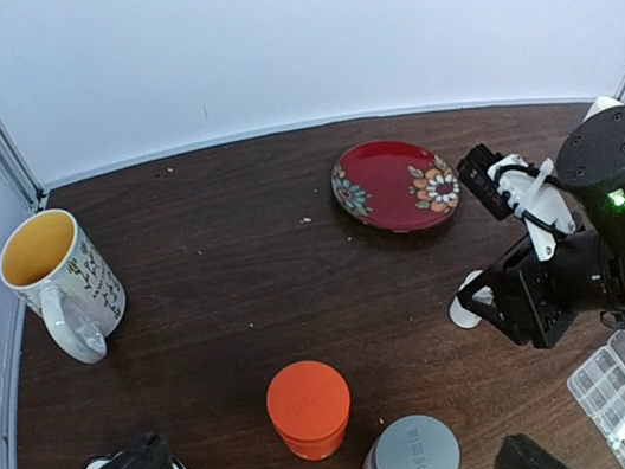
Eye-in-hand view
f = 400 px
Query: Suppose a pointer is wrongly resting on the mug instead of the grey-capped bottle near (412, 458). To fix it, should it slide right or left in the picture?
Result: right
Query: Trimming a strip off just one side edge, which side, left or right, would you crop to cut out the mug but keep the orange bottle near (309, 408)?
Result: left
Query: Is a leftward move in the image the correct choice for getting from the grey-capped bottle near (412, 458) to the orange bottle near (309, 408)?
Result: yes
